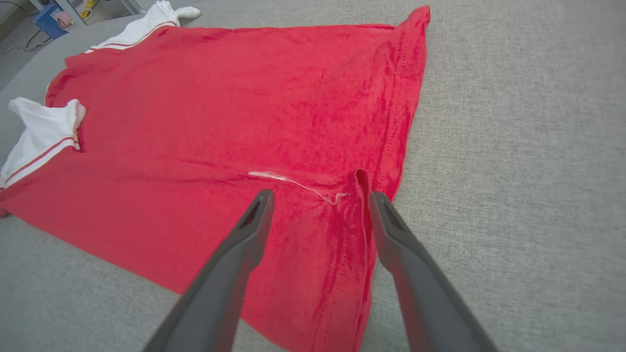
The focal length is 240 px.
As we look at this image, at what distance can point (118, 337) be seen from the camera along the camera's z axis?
15.6 centimetres

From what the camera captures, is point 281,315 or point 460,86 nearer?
point 281,315

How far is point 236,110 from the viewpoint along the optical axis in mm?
201

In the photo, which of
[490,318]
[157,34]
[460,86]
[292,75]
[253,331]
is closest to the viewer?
[490,318]

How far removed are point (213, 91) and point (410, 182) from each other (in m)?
0.183

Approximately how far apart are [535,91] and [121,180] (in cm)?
31.6

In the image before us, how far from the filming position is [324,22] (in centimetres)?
23.4

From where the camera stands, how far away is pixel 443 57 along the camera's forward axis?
0.181 meters

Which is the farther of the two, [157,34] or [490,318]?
[157,34]

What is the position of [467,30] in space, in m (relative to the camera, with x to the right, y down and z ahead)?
(0.126, -0.116, 0.189)

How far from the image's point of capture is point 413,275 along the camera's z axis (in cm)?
6.8

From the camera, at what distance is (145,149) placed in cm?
20.7

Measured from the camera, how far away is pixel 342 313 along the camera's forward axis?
0.403 ft

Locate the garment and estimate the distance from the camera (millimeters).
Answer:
[234,107], 203 millimeters

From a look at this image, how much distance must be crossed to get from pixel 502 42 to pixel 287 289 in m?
0.232

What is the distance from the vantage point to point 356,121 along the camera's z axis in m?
0.166

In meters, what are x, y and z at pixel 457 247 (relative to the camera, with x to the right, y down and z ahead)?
(0.077, 0.039, 0.126)

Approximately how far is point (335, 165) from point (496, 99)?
115mm
